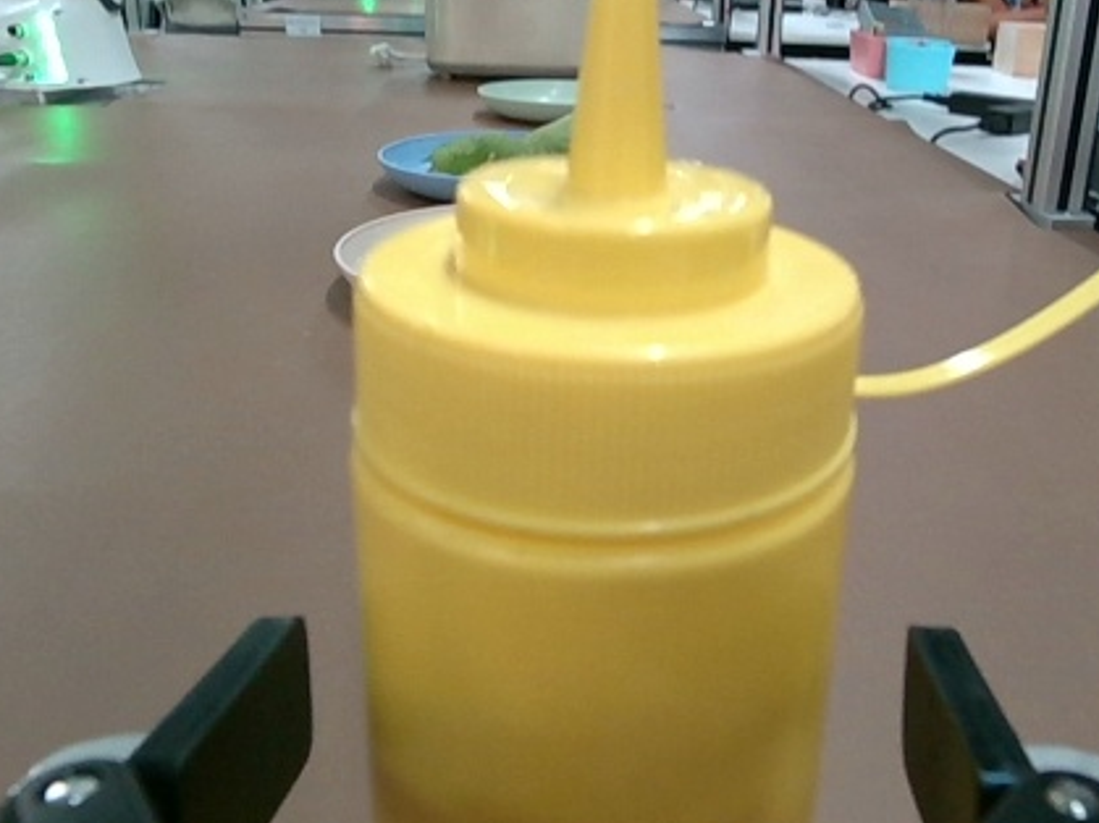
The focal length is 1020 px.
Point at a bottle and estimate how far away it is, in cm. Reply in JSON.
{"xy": [609, 360], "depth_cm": 11.0}
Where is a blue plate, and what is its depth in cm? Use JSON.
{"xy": [405, 158], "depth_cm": 85.0}
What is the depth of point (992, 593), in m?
0.34
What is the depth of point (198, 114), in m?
1.08
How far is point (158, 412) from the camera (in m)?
0.43
